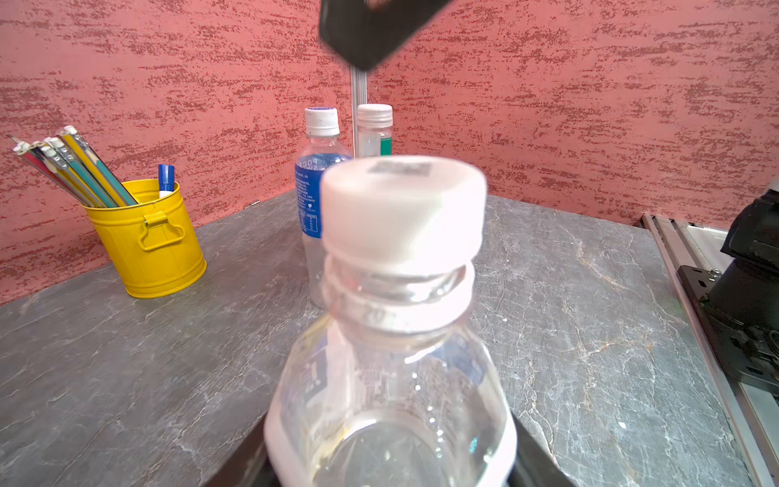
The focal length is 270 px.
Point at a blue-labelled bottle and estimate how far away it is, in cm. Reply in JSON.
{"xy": [312, 190], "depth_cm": 26.2}
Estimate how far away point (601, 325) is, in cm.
32.4
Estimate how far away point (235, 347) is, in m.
0.288
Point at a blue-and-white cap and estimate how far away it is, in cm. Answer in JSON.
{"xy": [321, 120], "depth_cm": 25.0}
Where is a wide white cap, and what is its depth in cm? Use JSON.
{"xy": [374, 113], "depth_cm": 30.0}
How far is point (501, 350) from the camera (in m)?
0.291
